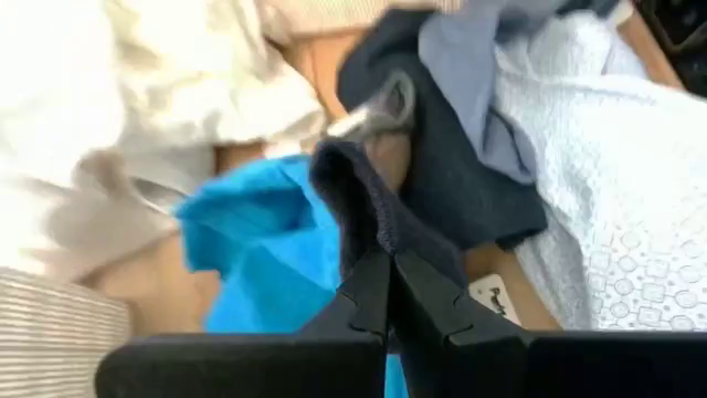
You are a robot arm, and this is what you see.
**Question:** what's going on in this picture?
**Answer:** a black gripper is reaching into a messy spread of fabric items on a tan, wood-coloured surface.

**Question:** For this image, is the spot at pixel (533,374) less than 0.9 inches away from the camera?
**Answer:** no

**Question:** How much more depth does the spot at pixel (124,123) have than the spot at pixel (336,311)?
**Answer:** Depth difference is 6.9 inches.

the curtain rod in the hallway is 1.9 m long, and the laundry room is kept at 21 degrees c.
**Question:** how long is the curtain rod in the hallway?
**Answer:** the curtain rod is 1.9 m long.

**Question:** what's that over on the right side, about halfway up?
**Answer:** pale fabric with a printed pattern

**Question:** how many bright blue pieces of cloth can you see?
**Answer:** there's one bright blue piece of cloth.

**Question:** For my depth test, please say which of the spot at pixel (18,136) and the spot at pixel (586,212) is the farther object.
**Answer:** The spot at pixel (18,136), I'd say.

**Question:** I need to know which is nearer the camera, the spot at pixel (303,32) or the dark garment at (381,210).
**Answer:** It's the dark garment at (381,210).

